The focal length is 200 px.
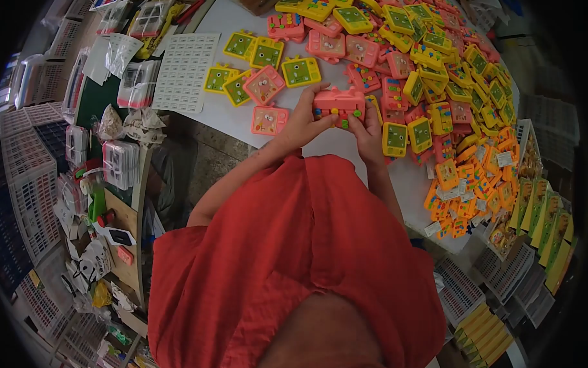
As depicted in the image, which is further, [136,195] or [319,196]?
[136,195]

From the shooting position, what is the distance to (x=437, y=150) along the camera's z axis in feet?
1.832

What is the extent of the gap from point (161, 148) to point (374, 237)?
113.4 cm

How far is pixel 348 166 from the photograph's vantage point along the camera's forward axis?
12.87 inches

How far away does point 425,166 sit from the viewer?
0.617m

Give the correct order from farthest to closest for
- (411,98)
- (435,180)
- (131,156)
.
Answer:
(435,180) > (131,156) > (411,98)

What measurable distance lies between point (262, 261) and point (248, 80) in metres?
0.469

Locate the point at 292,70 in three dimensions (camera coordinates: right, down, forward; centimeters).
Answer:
(-0.2, -33.2, 51.1)

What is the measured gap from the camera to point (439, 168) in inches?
22.67

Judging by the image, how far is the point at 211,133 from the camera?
124.1cm

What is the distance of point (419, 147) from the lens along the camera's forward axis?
1.783 feet

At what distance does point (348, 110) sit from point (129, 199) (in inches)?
35.17

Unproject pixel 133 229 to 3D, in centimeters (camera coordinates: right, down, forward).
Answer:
(-74.6, 20.6, 68.0)

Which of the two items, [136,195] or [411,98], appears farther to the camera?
[136,195]

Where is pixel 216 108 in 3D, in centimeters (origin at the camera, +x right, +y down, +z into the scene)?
(-24.1, -24.3, 56.2)

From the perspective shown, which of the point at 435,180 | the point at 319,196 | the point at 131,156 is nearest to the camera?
the point at 319,196

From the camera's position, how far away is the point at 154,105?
0.540 m

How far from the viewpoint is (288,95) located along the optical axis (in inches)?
21.62

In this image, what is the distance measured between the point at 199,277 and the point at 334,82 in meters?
0.596

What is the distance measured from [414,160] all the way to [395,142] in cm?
13.9

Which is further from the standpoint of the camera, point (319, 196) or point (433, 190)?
point (433, 190)

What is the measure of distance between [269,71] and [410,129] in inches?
17.73

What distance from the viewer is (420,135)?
1.718 ft
